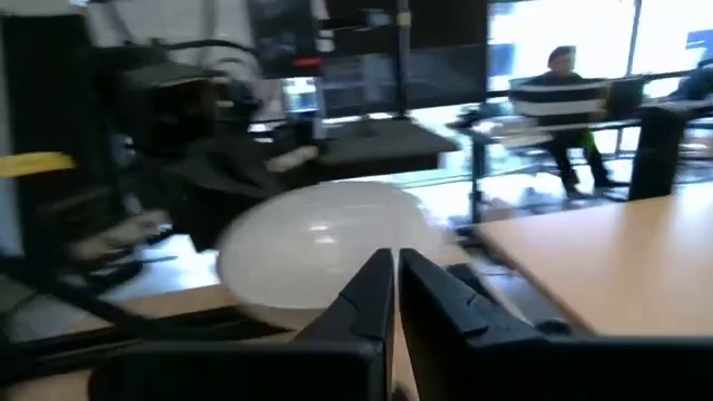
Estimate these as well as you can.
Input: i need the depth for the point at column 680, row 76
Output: 316.0 centimeters
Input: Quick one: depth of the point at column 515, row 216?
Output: 237.4 centimeters
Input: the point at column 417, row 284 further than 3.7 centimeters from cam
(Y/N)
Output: Y
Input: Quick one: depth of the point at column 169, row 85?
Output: 22.1 centimeters
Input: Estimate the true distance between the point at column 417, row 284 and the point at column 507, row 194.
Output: 292.9 centimeters
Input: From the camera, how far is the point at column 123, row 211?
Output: 21.1 centimeters
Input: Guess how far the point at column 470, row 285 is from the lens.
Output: 61.1 centimeters
